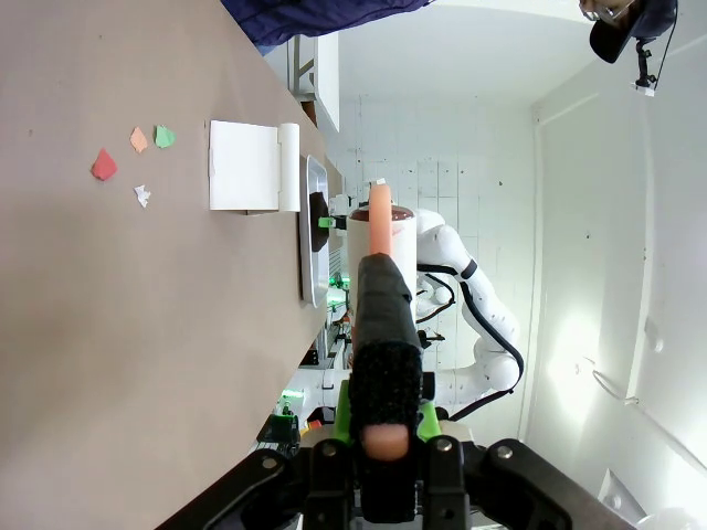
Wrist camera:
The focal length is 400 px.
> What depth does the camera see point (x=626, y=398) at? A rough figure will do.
2.0 m
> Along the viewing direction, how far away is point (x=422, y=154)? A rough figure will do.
3.8 m
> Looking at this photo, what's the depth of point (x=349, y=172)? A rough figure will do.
3.9 m
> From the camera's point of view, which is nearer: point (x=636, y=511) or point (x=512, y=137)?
Point (x=636, y=511)
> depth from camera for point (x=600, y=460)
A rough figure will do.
2.2 m
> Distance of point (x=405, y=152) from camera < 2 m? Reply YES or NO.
NO
